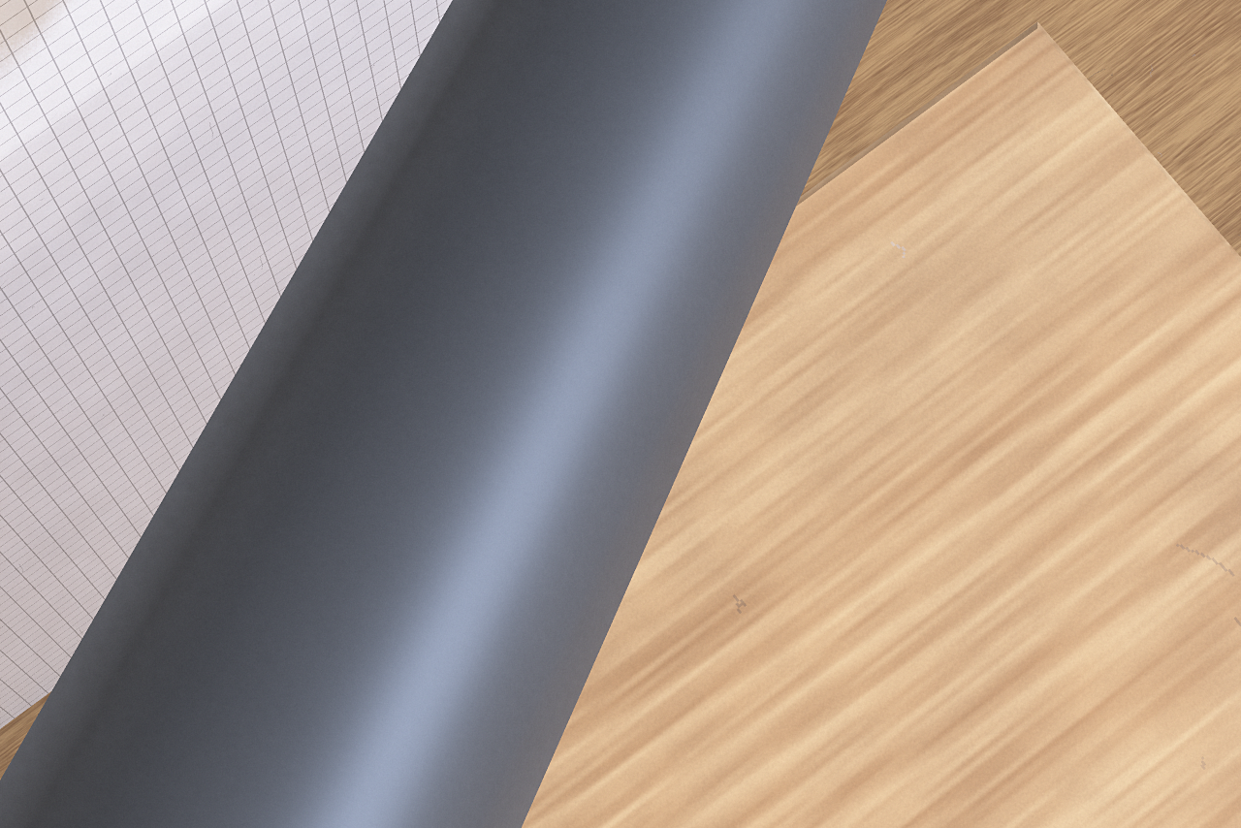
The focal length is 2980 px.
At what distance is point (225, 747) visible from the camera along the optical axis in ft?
0.969

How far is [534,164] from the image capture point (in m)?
0.347

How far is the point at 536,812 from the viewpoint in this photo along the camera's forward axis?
763mm

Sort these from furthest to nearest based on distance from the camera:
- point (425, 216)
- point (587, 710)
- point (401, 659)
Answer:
point (587, 710) > point (425, 216) > point (401, 659)

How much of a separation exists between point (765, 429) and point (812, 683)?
69mm

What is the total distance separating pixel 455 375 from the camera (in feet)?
1.073

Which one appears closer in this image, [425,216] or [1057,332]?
[425,216]

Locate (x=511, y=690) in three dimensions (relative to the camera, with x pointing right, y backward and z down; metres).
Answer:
(-0.012, -0.316, 0.029)

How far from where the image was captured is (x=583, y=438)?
33.1 cm

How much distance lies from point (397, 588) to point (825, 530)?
478mm

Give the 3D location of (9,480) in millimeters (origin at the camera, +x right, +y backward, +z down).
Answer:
(-249, -1213, 27)

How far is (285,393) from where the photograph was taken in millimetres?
328

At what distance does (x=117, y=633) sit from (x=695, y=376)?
0.079m

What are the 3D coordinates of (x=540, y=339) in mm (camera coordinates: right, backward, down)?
(-9, -333, -8)

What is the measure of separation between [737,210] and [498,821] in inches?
3.42

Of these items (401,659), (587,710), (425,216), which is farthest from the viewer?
(587,710)

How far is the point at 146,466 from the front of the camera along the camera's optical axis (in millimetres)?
1317

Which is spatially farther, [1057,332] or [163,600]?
[1057,332]

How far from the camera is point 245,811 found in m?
0.291

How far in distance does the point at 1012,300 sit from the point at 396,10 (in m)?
0.347

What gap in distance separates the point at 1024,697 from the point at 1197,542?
62 mm

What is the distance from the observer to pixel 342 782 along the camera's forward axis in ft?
0.975

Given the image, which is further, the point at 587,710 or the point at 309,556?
the point at 587,710
